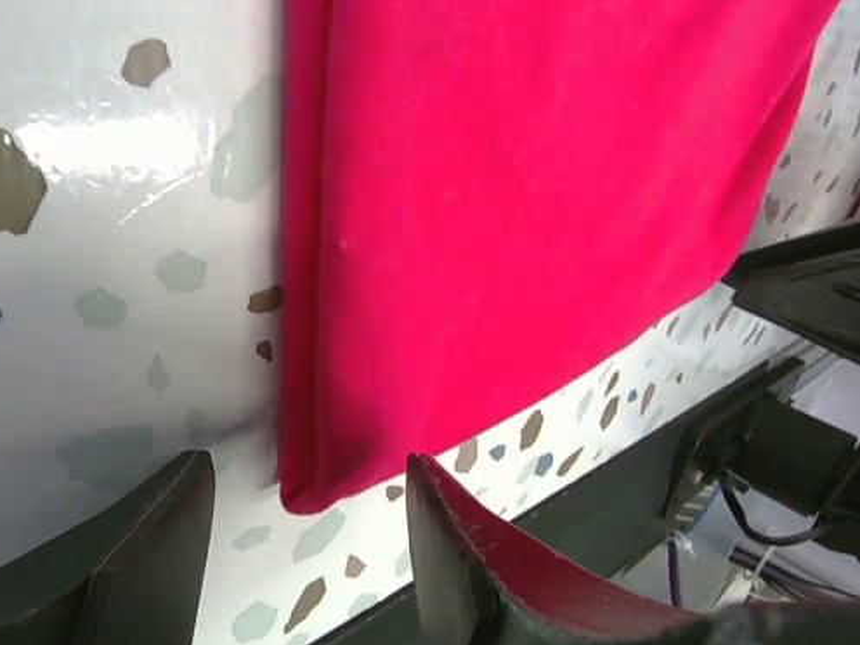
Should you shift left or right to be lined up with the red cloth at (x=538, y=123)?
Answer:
right
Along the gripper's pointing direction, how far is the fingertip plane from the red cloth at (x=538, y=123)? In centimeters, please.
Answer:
6.7 centimeters
